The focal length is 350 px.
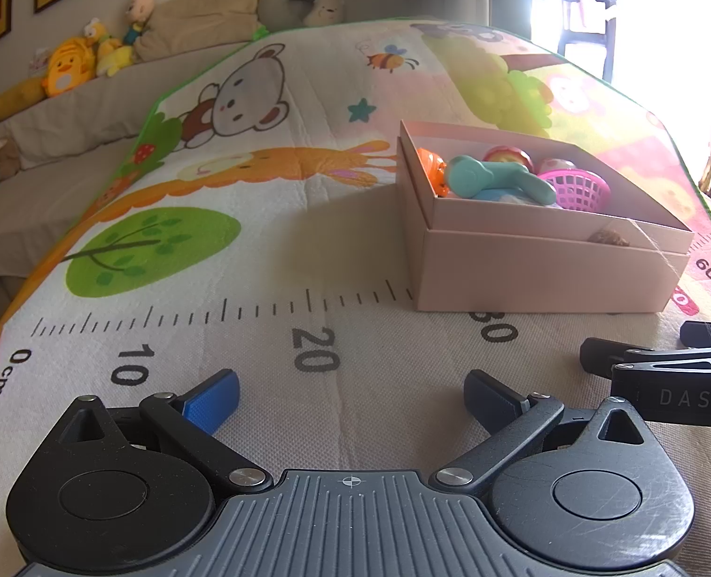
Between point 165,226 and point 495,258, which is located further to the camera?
point 165,226

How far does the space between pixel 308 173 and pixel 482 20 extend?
2.402 ft

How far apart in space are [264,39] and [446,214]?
693 mm

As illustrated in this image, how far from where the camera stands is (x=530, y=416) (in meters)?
0.08

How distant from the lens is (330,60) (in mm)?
517

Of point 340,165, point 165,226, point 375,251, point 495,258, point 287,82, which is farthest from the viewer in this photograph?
point 287,82

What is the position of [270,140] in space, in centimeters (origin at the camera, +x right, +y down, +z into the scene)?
(-13.9, -24.5, 53.3)

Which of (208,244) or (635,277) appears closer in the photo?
(635,277)

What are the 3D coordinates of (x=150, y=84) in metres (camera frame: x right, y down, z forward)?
(-0.707, -0.711, 0.915)

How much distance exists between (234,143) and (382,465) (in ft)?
1.89

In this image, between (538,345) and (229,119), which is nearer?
(538,345)

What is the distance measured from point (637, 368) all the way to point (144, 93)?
1.38 meters

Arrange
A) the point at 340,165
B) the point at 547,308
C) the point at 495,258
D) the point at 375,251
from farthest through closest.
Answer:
the point at 340,165, the point at 375,251, the point at 547,308, the point at 495,258

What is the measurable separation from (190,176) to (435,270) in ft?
1.13

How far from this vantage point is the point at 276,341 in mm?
178

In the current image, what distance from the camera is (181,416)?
0.267ft

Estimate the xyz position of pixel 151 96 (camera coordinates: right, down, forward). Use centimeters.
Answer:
(-70.6, -67.2, 93.8)

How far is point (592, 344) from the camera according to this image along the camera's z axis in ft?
0.50

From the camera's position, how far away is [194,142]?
23.29 inches

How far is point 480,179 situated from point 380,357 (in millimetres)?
153

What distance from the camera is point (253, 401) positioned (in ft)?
0.49

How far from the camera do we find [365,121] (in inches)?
19.58

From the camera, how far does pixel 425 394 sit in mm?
153
